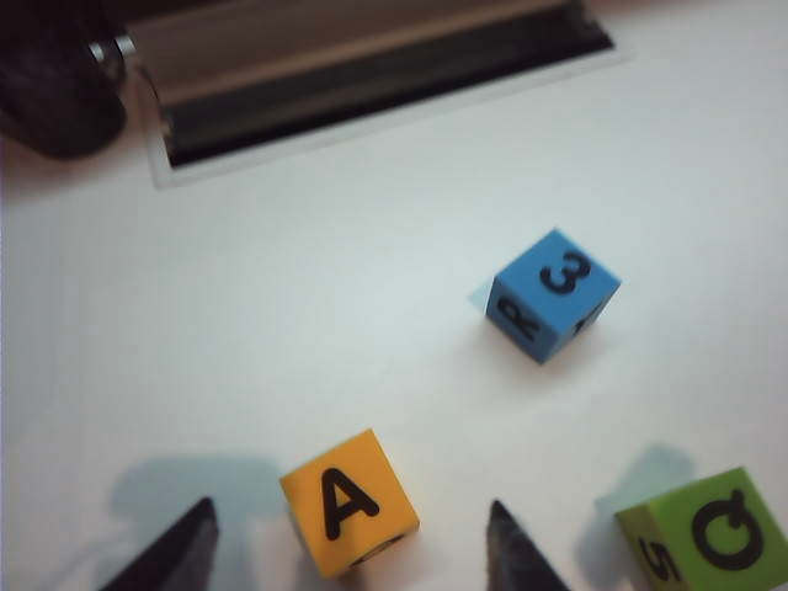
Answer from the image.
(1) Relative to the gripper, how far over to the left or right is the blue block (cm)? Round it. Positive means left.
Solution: -9
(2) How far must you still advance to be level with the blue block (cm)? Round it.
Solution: 21
